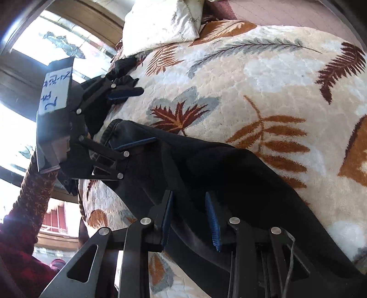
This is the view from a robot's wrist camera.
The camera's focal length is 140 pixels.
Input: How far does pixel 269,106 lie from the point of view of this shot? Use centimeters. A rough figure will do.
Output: 14 cm
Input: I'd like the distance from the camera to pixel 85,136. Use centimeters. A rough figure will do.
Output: 14 cm
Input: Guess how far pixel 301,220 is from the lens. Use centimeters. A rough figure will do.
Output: 8 cm
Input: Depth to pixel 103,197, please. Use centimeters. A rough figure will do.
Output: 27 cm
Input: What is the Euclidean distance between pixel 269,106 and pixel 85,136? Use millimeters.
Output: 219 mm
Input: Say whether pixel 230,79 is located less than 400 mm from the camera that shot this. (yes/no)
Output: Yes
